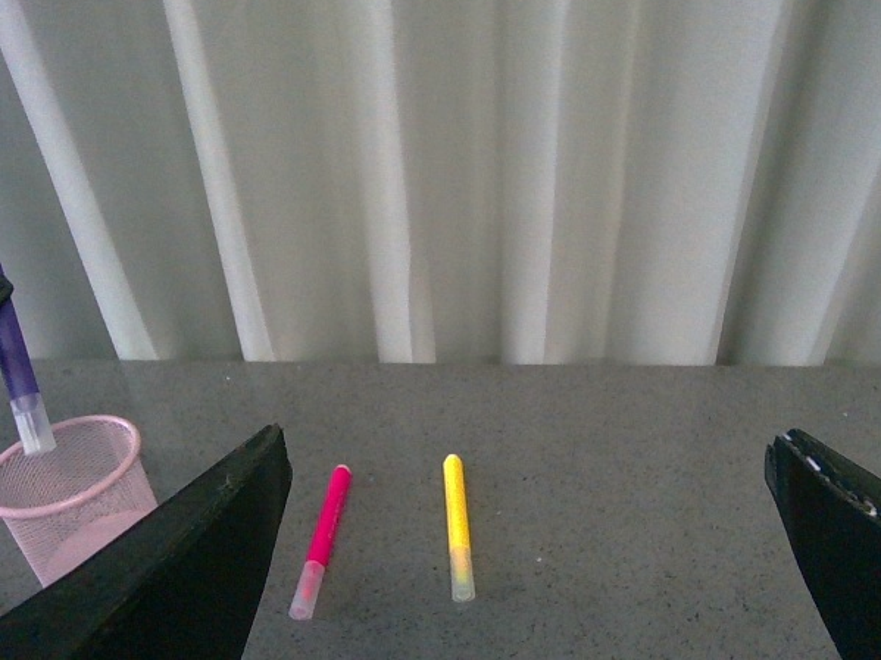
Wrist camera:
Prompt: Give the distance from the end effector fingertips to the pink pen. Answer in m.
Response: 0.369 metres

